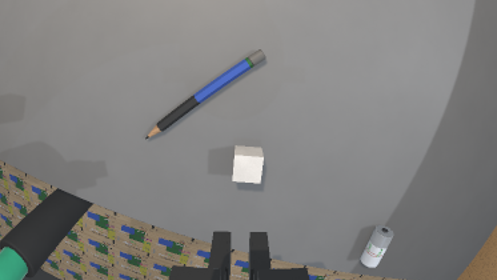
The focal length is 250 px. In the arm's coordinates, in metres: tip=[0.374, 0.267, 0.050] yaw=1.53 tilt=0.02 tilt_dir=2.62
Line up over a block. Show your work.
Block: pixel (248, 164)
Spot straight below the gripper: (240, 144)
Error right in the image ≈ 0.007 m
Error up in the image ≈ -0.010 m
Image right, in the arm's axes = (cos(yaw), sin(yaw)) = (cos(1.53), sin(1.53)) = (0.041, 0.999)
Image up, in the arm's axes = (-sin(yaw), cos(yaw)) = (-0.999, 0.041)
Move = error right · image right + error up · image up = 0.007 · (0.041, 0.999) + (-0.010) · (-0.999, 0.041) = (0.010, 0.007) m
New position = tip + move = (0.374, 0.267) + (0.010, 0.007) = (0.384, 0.274) m
Length of the move = √(0.010² + 0.007²) = 0.012 m
Lined up already (within 0.02 m)? 0.012 < 0.02, so yes
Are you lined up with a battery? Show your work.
Battery: pixel (376, 245)
Spot straight below the gripper: (240, 144)
Error right in the image ≈ 0.164 m
Error up in the image ≈ -0.115 m
Image right, in the arm's axes = (cos(yaw), sin(yaw)) = (cos(1.53), sin(1.53)) = (0.041, 0.999)
Image up, in the arm's axes = (-sin(yaw), cos(yaw)) = (-0.999, 0.041)
Move = error right · image right + error up · image up = 0.164 · (0.041, 0.999) + (-0.115) · (-0.999, 0.041) = (0.122, 0.159) m
New position = tip + move = (0.374, 0.267) + (0.122, 0.159) = (0.496, 0.426) m
Length of the move = √(0.122² + 0.159²) = 0.200 m
Lined up (within 0.02 m)? 0.200 ≥ 0.02, so no
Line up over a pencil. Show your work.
Pencil: pixel (208, 91)
Spot straight below the gripper: (240, 144)
Error right in the image ≈ -0.027 m
Error up in the image ≈ 0.051 m
Image right, in the arm's axes = (cos(yaw), sin(yaw)) = (cos(1.53), sin(1.53)) = (0.041, 0.999)
Image up, in the arm's axes = (-sin(yaw), cos(yaw)) = (-0.999, 0.041)
Move = error right · image right + error up · image up = -0.027 · (0.041, 0.999) + 0.051 · (-0.999, 0.041) = (-0.052, -0.025) m
New position = tip + move = (0.374, 0.267) + (-0.052, -0.025) = (0.322, 0.242) m
Length of the move = √((-0.052)² + (-0.025)²) = 0.058 m
Lined up already (within 0.02 m)? 0.058 ≥ 0.02, so no
